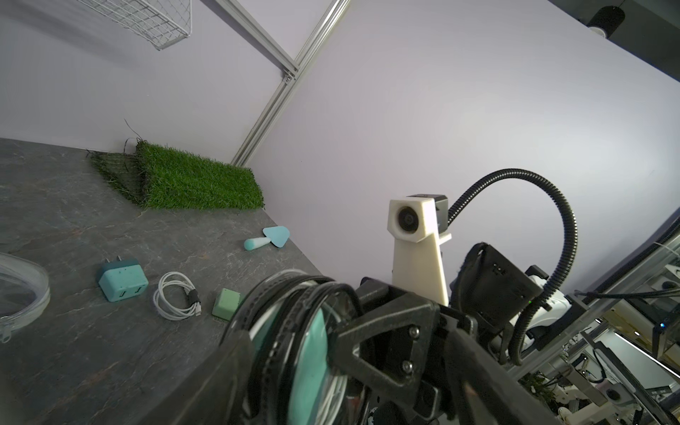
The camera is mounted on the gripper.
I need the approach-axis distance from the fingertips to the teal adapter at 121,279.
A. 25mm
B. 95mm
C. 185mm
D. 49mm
C
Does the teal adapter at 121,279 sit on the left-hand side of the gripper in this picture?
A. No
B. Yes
B
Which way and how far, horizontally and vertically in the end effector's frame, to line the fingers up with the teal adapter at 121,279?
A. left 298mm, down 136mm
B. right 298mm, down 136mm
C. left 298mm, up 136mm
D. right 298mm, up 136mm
A
